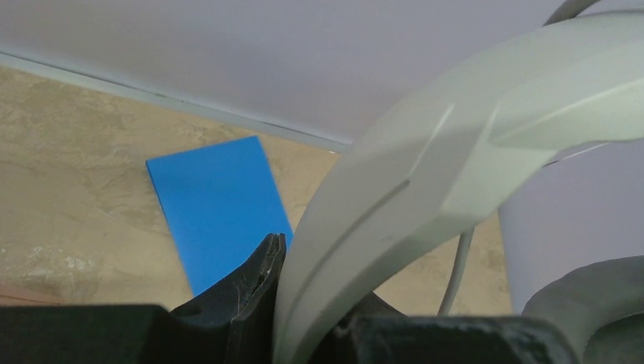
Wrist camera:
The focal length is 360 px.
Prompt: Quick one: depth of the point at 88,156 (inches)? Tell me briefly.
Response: The distance from the camera to the point at 88,156 is 17.6 inches.

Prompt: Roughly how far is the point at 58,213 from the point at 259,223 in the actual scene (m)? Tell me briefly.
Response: The distance of the point at 58,213 from the point at 259,223 is about 0.242 metres.

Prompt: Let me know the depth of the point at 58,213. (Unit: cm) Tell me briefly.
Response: In this image, the depth of the point at 58,213 is roughly 41.3 centimetres.

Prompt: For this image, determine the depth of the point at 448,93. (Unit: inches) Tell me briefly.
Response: The camera sees the point at 448,93 at a depth of 2.8 inches.

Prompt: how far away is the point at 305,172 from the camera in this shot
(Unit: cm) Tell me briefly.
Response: The point at 305,172 lies at roughly 58.5 centimetres from the camera.

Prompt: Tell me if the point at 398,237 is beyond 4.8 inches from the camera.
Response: no

